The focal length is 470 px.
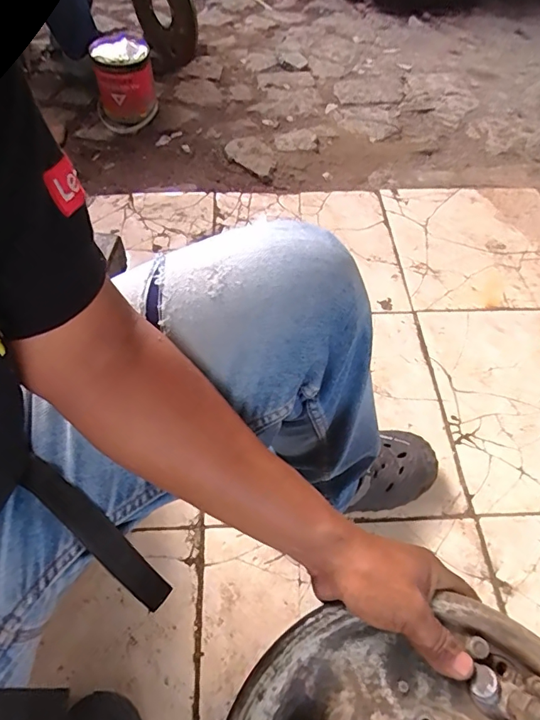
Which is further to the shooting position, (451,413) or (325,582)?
(451,413)

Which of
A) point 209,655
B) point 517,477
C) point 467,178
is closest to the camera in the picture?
point 209,655

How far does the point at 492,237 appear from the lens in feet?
3.509

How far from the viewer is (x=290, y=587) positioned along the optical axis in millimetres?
643

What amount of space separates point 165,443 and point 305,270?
15.3 cm

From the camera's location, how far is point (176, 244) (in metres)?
1.052

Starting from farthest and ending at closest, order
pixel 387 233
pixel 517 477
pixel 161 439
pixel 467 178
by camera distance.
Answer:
pixel 467 178
pixel 387 233
pixel 517 477
pixel 161 439

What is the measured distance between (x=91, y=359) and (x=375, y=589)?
242 mm

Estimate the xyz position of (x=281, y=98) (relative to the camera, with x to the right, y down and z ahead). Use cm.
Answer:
(3.4, -77.0, 137.3)

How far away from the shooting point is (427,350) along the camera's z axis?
89.1 cm

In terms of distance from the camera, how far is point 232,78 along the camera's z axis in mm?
1444

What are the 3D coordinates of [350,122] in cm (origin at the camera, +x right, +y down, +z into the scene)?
(22.8, -66.9, 131.5)

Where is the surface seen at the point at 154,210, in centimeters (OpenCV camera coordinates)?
(-27.3, -35.2, 110.0)

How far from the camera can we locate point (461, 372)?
0.859m

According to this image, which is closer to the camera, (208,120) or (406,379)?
(406,379)

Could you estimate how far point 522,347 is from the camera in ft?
2.920

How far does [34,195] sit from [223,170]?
1.002m

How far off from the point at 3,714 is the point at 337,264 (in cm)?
38.4

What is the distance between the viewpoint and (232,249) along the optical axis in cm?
33.8

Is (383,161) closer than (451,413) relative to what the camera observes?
No

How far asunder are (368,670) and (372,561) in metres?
0.077

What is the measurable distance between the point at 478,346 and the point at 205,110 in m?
0.976

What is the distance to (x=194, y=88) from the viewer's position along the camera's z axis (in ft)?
4.490
